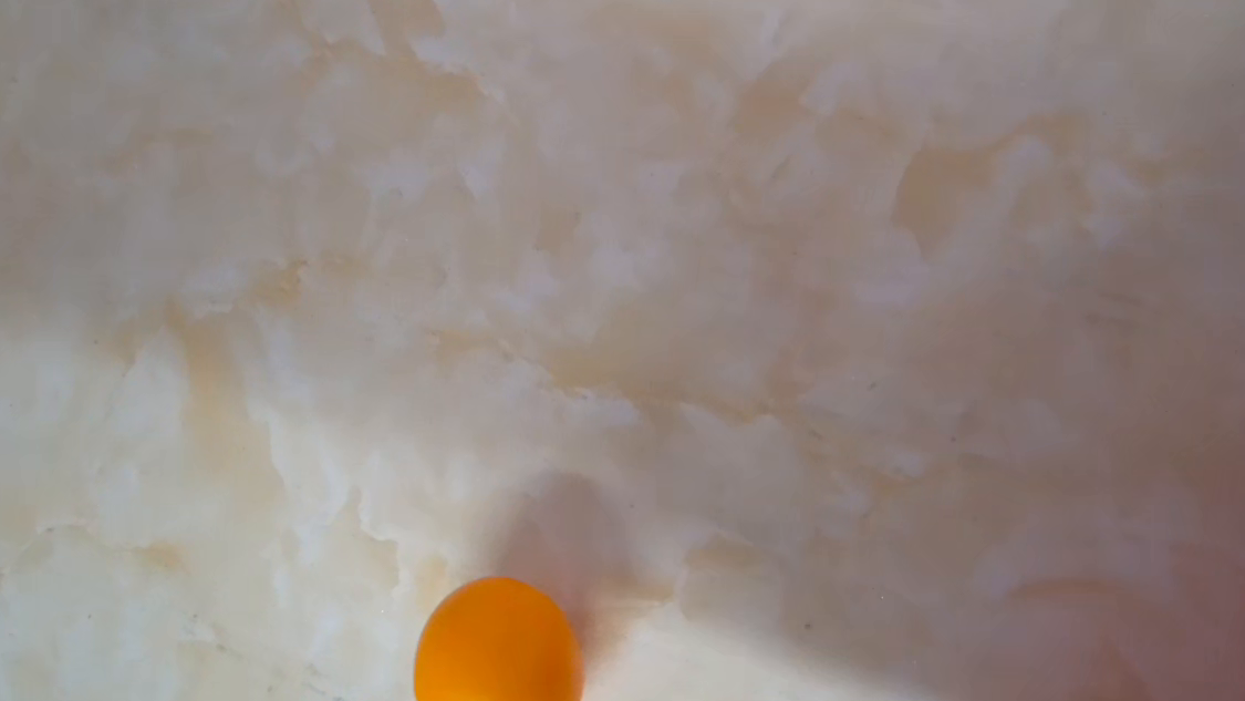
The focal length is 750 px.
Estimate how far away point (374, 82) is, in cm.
19.1
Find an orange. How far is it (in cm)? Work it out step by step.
Location: (495, 647)
Endpoints: (415, 675), (581, 675)
Span in pixels = 581 - 415 = 166 px
True span ≈ 3.0 cm
Distance from the camera = focal length × true span / span in pixels = 750 × 3.0 / 166 = 13.6 cm
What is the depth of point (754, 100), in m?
0.157
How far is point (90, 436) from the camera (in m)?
0.210
